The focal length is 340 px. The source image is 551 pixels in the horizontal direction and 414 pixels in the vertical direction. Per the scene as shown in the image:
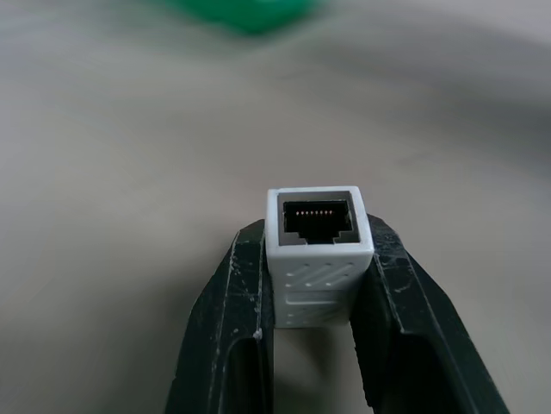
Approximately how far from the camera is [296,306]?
83 mm

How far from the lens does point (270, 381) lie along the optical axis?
0.221ft

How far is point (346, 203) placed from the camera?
0.08 meters

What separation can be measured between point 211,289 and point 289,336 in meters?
0.03

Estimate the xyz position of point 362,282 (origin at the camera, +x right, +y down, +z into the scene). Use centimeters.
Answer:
(1.9, 1.6, 7.5)

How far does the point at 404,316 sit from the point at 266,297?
25mm

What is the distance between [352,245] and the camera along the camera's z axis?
6.9 centimetres

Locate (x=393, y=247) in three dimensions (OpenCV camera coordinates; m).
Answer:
(0.026, 0.009, 0.074)

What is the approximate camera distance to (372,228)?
8.0 centimetres

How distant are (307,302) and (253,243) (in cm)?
2.0

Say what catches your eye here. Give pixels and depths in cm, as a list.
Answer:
- white coupler (319, 249): 6.9 cm

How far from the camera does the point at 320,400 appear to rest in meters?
0.07

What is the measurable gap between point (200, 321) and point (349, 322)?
0.04 meters

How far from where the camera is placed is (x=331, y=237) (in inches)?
3.18

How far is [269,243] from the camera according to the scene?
70 mm
